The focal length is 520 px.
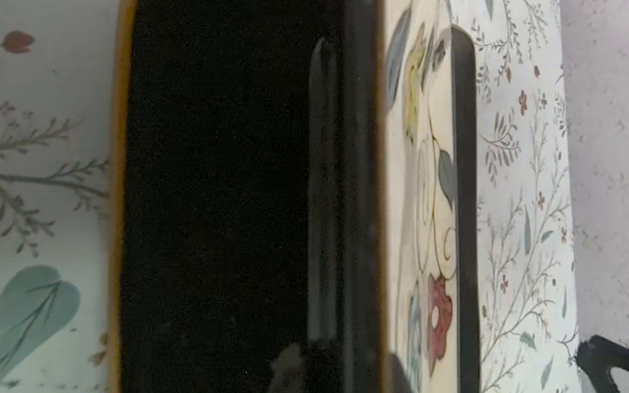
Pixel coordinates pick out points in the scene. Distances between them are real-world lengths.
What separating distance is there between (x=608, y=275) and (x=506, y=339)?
223 millimetres

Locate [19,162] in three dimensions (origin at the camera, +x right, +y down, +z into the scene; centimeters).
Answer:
(-7.5, -1.0, 13.9)

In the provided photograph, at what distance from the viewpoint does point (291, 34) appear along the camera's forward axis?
17.1 cm

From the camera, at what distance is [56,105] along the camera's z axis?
14.4cm

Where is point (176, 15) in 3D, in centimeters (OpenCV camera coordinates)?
(-3.8, -4.7, 13.9)

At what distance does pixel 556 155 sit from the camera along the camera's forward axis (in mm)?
441

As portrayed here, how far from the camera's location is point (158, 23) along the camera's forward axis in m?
0.14

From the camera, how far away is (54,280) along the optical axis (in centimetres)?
15.0

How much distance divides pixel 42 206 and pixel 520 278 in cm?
33.4

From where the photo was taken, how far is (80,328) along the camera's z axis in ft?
0.52

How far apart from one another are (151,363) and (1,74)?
0.08m

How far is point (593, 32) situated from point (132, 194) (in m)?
0.49

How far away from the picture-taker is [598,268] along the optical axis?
0.53 meters

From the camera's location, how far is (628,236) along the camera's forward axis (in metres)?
0.50

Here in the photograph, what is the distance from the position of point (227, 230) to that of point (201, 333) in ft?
0.09

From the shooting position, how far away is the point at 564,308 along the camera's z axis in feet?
1.53

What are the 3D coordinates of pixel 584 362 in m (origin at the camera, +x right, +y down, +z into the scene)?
(0.142, 0.079, 0.286)

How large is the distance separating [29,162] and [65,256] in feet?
0.09
